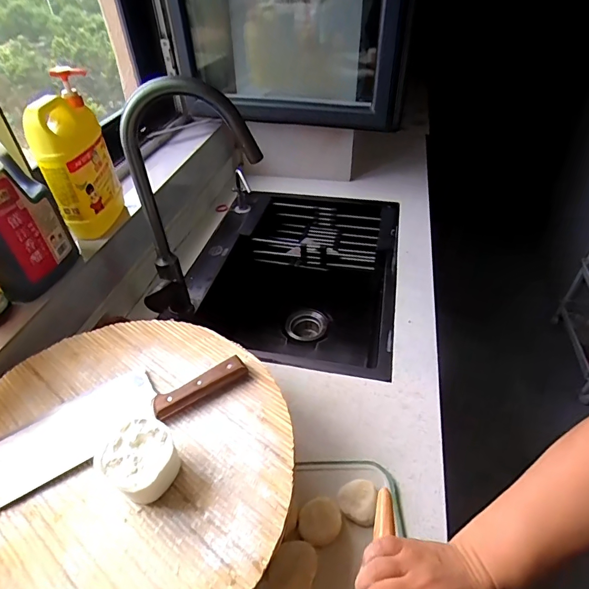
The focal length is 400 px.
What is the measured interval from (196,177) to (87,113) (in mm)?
536

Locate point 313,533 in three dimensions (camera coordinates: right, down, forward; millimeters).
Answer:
(24, 298, 501)

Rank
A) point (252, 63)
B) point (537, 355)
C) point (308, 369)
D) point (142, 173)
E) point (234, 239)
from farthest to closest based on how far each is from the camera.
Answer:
point (537, 355), point (252, 63), point (234, 239), point (308, 369), point (142, 173)

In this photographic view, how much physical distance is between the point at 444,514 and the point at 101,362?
51.6cm

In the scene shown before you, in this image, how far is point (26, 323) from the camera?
64.5 cm

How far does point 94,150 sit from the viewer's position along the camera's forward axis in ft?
2.453

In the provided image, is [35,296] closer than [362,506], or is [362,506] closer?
[362,506]

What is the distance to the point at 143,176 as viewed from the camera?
2.121ft

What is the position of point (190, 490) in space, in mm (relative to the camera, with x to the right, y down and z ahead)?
(-113, 213, 437)

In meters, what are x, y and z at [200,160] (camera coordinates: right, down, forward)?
(-0.291, -0.415, 1.247)

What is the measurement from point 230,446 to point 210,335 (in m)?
0.190

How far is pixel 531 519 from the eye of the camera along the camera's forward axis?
36.5 centimetres

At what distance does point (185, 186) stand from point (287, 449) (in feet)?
3.291

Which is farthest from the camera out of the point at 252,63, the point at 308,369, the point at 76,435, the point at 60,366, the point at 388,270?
the point at 252,63

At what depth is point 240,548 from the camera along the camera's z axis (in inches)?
15.37

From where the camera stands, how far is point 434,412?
646 millimetres

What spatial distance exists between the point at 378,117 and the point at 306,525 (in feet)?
3.149

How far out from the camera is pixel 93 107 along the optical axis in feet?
5.197

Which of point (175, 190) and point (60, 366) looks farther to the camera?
point (175, 190)

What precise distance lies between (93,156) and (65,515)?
596 millimetres

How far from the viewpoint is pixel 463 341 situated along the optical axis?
2.306 metres

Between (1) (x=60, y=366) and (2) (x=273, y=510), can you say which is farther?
(1) (x=60, y=366)

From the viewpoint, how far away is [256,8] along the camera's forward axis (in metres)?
1.247
